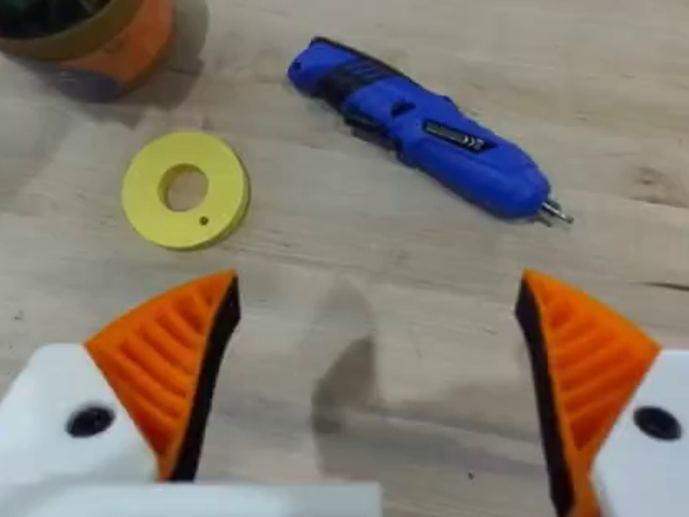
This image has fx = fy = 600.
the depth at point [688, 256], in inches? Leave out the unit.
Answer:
16.5
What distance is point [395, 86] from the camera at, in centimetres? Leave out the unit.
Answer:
41.8
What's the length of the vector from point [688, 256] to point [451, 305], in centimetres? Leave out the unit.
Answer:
17.1
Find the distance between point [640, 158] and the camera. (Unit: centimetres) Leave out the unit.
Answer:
43.6
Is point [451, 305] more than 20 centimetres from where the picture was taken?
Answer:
yep
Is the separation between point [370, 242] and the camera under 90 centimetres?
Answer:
yep
